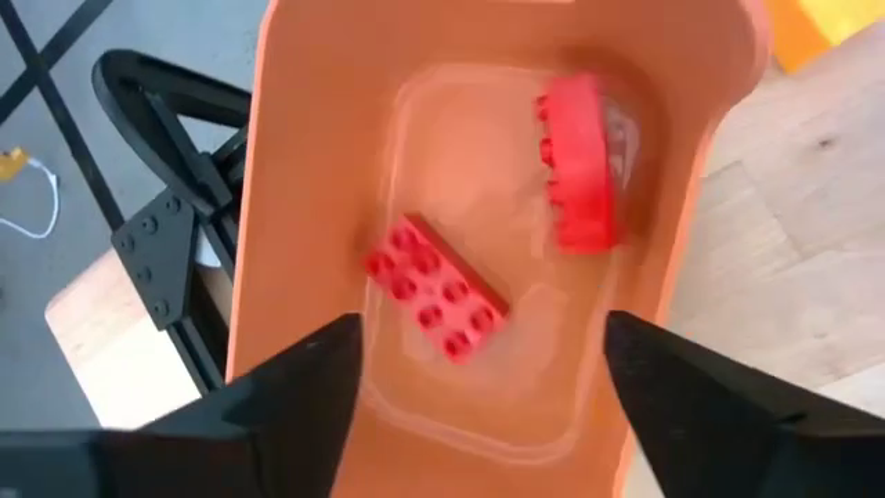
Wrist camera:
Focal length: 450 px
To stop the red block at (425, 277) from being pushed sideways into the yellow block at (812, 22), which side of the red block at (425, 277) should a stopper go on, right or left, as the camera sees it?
right
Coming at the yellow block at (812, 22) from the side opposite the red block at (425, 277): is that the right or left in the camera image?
right
